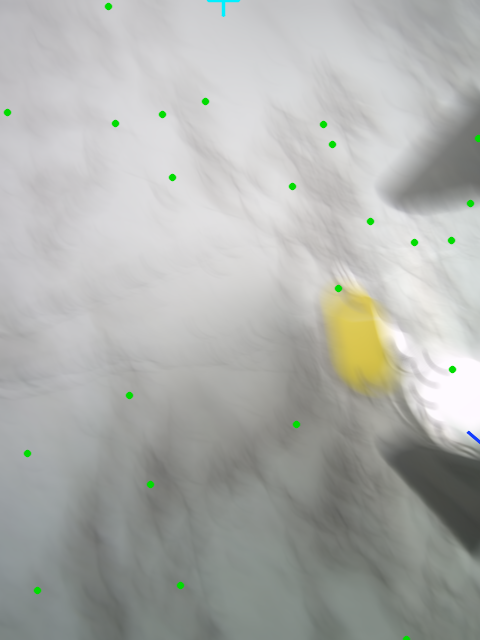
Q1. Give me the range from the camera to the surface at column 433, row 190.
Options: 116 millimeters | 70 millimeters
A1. 70 millimeters

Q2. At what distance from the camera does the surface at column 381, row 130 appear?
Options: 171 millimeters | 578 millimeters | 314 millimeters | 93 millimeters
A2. 171 millimeters

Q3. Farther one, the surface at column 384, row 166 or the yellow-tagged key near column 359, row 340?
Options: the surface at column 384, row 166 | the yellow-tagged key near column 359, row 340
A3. the surface at column 384, row 166

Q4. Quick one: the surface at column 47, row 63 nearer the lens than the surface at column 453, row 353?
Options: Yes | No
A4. No

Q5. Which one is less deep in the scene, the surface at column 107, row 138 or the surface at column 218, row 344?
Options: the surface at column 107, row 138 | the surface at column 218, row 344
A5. the surface at column 218, row 344

